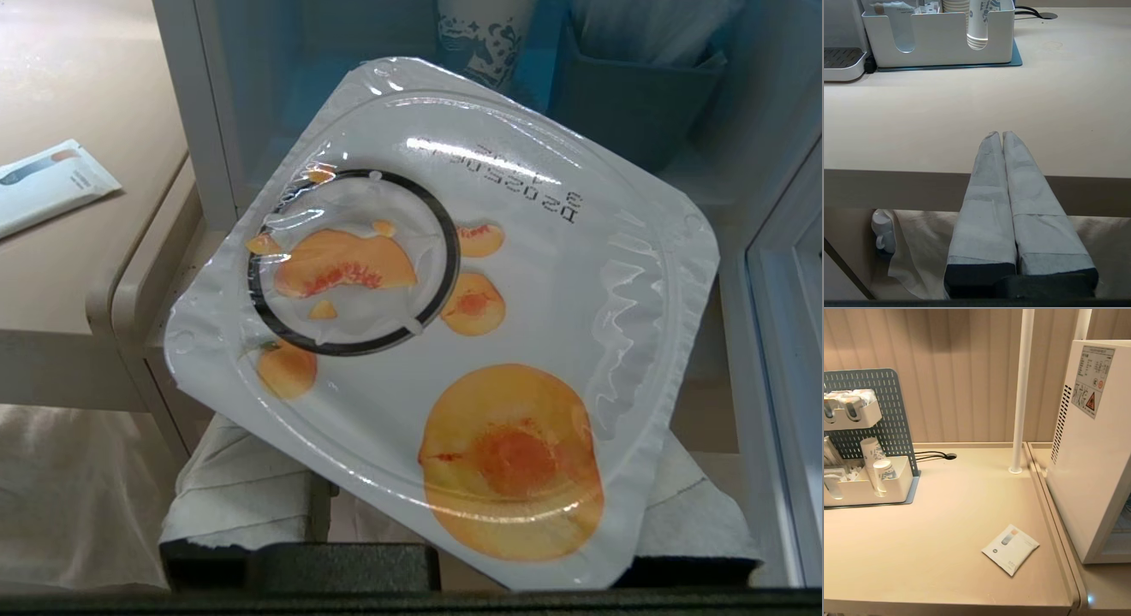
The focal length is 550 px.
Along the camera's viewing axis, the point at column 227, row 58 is 30 cm out.
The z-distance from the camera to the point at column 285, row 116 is 40 cm.
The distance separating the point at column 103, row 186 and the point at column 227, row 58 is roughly 19 cm.
